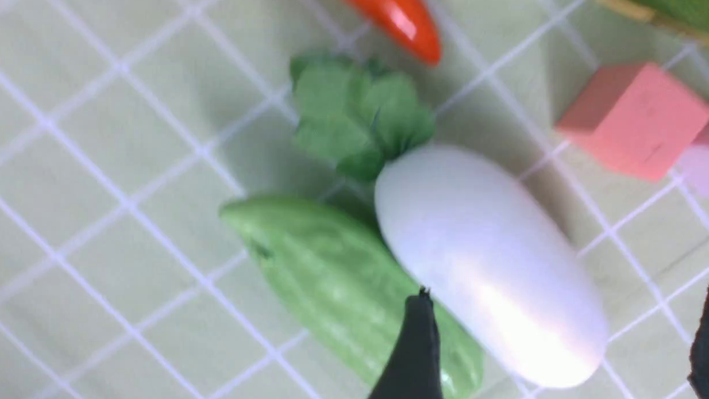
Where in the image do you see the radish, and how far from the camera (in cm)? (Use 'can't see it' if it's out of view.)
(x=487, y=261), 18.8 cm
What's the z-distance of the green vegetable at (x=331, y=278) from the camera? (Use 'can't see it' if it's out of view.)
Somewhere near 19.9 cm.
